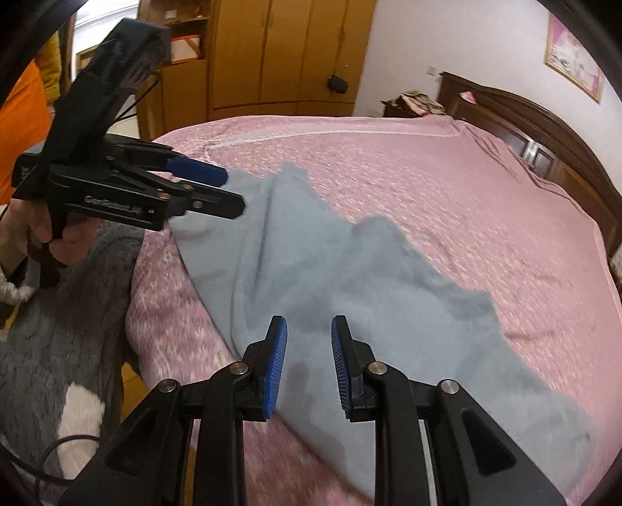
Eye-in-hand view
So how far away from us is the surface at (x=242, y=148) in this picture (millimeters)?
Answer:
385
State how much farther from the camera the surface at (x=294, y=190) is than the surface at (x=151, y=304). (in millimeters)
Answer:
109
Please tell me the depth of the surface at (x=187, y=143) as seen from the camera. (in millimeters)
Answer:
375
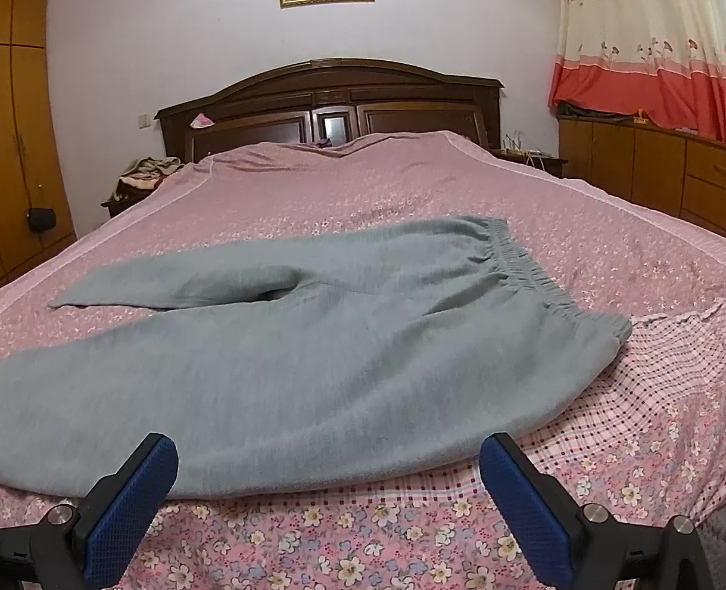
So how far away from us is the surface at (x=481, y=140) in this picture (millimeters)?
Answer:
1966
Please tell me the depth of the surface at (x=622, y=475) as seen from the camera. (in millimeters)
Answer:
144
